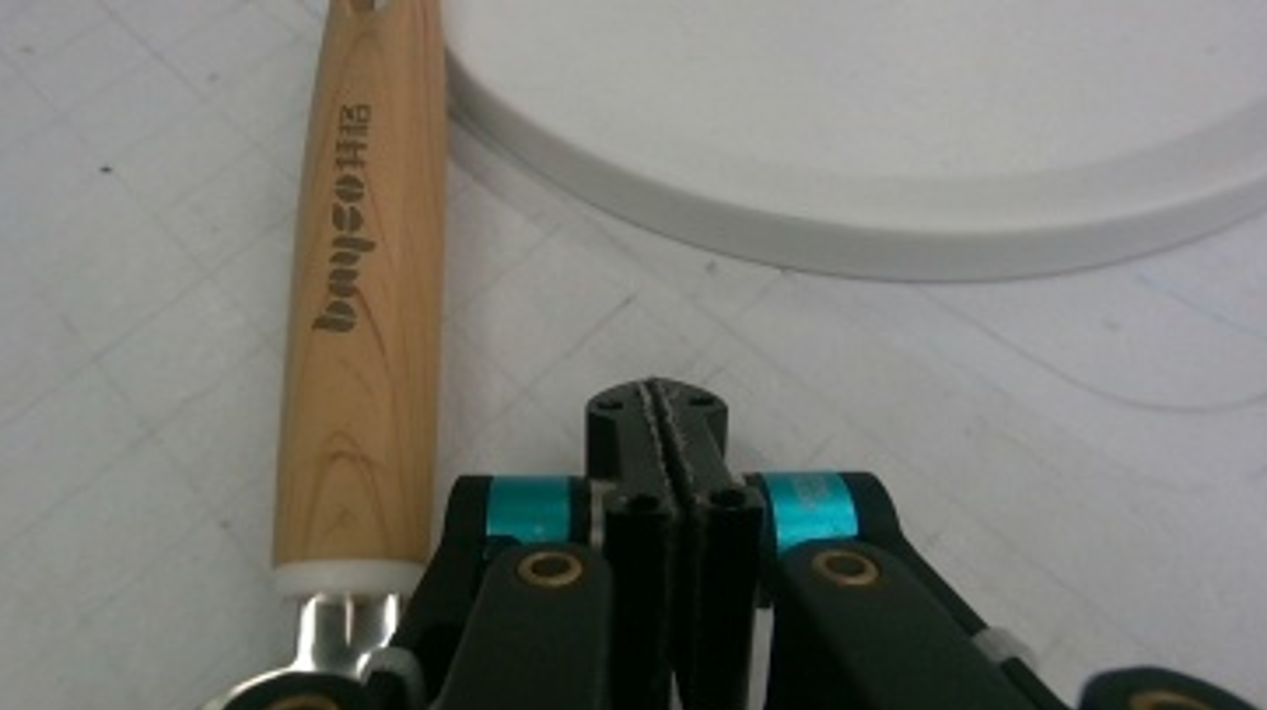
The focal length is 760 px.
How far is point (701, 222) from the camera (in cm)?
12.7
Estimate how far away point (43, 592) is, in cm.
11.4
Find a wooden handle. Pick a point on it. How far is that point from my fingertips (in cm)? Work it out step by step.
Where the fingertips would meet: pixel (630, 463), depth: about 11.2 cm
Wooden handle: pixel (355, 456), depth: about 9.8 cm
Forward = object depth - fingertip depth = 9.8 - 11.2 = -1.4 cm
Right of the fingertips: about -3.6 cm
Down from the fingertips: about -0.2 cm
Total distance = sqrt(forward^2 + right^2 + down^2) = sqrt((-1.4)^2 + (-3.6)^2 + (-0.2)^2) = 3.9 cm
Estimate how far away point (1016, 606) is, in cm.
10.2
